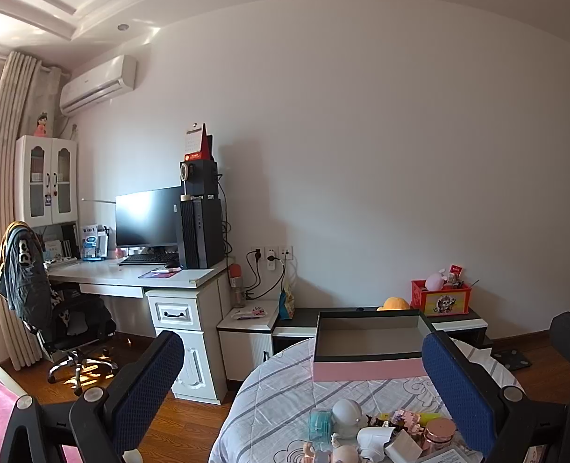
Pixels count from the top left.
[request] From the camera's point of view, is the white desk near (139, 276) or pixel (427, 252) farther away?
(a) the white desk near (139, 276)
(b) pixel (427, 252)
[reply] b
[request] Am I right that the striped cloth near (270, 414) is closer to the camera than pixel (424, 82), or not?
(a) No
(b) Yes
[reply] b
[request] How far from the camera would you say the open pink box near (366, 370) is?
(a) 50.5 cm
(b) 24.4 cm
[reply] a
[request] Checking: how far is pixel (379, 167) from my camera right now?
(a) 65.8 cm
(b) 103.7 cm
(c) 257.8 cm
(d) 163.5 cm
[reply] d
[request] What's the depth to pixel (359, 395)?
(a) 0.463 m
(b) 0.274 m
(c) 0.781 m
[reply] a
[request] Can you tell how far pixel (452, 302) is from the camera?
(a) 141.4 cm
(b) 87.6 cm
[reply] a
